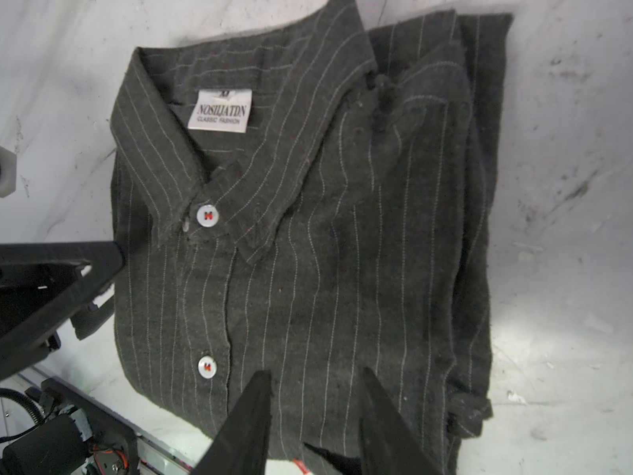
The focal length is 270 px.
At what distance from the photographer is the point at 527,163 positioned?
0.379 ft

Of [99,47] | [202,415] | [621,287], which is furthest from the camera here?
[99,47]

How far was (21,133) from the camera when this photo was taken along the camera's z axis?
12.06 inches

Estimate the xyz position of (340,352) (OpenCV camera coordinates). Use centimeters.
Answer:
(1.1, 5.1, 12.8)

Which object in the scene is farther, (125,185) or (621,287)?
(125,185)

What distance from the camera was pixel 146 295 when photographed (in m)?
0.18

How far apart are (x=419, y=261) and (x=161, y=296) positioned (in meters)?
0.16

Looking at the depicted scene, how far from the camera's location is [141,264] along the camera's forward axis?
17.6cm

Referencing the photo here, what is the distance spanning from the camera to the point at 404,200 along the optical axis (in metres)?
0.11

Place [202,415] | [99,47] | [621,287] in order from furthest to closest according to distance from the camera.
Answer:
[99,47] → [202,415] → [621,287]

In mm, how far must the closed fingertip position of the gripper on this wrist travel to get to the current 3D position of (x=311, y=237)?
54

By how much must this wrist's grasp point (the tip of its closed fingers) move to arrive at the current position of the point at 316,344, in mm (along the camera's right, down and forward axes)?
(3, 1, 36)

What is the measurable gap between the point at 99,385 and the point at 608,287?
0.45m

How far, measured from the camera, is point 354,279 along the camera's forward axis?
0.398 feet

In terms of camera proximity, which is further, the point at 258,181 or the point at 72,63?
the point at 72,63

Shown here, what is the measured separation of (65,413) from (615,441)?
0.48m

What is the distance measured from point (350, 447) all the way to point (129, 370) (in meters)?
0.16

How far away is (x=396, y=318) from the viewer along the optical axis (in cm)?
11.9

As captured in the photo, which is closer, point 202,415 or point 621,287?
point 621,287

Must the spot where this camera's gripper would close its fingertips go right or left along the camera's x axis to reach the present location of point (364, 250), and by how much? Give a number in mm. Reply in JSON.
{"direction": "right", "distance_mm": 24}

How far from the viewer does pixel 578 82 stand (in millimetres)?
105

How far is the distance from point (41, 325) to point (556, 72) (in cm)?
25.5

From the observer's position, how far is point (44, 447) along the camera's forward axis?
0.28 meters

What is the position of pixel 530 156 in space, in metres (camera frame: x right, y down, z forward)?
(0.092, -0.033, 0.115)

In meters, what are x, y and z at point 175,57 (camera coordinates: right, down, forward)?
(-0.084, -0.100, 0.154)

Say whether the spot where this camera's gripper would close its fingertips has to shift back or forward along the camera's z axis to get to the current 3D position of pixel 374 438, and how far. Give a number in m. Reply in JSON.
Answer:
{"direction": "back", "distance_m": 0.024}

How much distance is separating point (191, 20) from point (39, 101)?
23.6 cm
